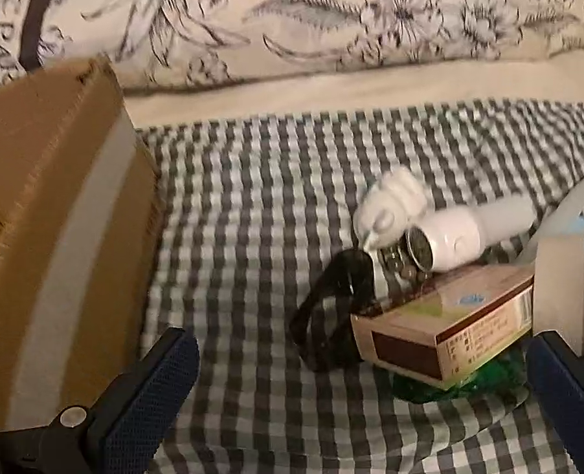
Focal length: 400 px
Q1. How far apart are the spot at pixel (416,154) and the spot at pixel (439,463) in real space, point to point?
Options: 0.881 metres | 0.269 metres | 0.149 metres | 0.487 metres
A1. 0.269 metres

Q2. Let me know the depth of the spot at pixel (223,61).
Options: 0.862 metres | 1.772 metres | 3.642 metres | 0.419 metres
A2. 0.419 metres

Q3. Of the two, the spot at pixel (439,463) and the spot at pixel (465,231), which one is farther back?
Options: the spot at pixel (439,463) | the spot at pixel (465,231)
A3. the spot at pixel (465,231)

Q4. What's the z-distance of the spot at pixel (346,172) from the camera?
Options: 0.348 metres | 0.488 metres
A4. 0.348 metres

